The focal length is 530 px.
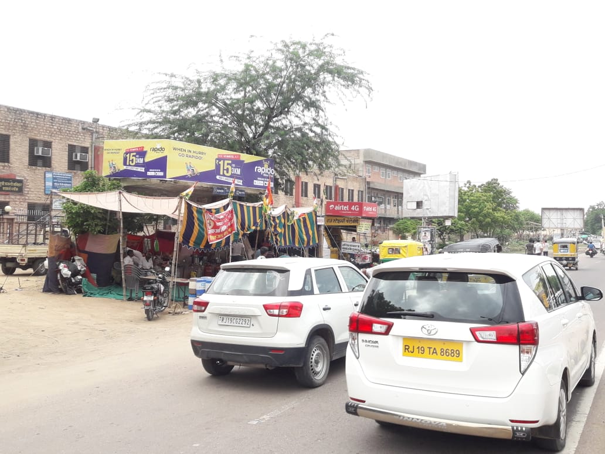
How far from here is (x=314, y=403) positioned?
599cm

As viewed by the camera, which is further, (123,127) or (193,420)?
(123,127)

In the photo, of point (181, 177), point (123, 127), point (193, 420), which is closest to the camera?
point (193, 420)

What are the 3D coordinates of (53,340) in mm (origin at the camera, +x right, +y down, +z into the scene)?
(-4740, 2155, 10055)

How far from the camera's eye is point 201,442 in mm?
4816

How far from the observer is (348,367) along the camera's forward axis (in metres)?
4.59

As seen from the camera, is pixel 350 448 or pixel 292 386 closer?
pixel 350 448

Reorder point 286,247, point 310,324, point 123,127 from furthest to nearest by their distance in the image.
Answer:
point 123,127 > point 286,247 > point 310,324

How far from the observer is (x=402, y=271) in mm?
4637

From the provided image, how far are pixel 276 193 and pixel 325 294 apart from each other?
72.5 ft

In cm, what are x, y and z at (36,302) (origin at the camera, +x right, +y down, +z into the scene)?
(-694, 196, 1377)

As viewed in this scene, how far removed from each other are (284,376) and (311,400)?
1.19 metres

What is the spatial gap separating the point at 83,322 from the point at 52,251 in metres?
4.28

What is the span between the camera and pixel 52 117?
1148 inches

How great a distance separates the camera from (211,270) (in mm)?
18219

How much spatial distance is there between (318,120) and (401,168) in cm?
3771

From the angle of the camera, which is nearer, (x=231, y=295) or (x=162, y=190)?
(x=231, y=295)

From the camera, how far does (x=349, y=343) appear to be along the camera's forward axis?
467 centimetres

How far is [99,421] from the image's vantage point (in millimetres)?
5488

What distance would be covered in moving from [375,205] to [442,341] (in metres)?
22.8

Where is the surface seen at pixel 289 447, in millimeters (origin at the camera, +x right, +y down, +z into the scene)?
(-116, 1935, 4652)

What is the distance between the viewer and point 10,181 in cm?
2739

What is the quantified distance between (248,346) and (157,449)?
1908 millimetres
